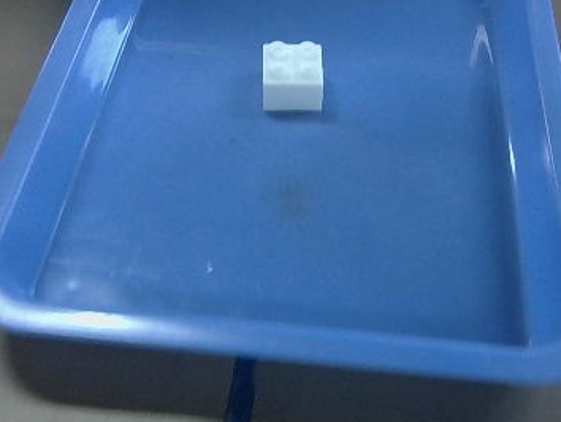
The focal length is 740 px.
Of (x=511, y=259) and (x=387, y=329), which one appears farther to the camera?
(x=511, y=259)

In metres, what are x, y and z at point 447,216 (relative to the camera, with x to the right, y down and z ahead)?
(0.081, 0.003, 0.356)

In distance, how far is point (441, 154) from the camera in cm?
38.2

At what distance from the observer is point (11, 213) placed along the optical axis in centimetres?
32.1

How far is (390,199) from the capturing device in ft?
1.187

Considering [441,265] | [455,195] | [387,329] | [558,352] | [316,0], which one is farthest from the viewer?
[316,0]

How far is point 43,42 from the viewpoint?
434mm

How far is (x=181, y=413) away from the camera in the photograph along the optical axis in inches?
11.41

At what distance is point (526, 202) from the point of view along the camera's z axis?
0.351 meters

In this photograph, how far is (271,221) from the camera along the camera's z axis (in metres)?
0.352

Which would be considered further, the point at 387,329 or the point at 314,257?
the point at 314,257

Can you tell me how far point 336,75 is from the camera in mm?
420

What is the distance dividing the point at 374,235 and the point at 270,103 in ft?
0.323

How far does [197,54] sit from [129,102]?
5.3cm

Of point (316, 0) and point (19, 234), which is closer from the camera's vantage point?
point (19, 234)

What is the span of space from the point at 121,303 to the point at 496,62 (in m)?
0.255

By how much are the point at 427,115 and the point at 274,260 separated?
0.127m

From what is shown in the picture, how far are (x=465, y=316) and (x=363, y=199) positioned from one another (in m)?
0.078

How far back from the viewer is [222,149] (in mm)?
381

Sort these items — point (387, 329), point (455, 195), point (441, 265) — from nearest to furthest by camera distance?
point (387, 329) → point (441, 265) → point (455, 195)

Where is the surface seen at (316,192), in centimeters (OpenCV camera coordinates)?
(1.8, -0.9, 36.4)

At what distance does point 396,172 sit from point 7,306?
0.637 feet

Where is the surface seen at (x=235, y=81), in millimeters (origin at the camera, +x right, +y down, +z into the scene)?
(-25, -72, 415)
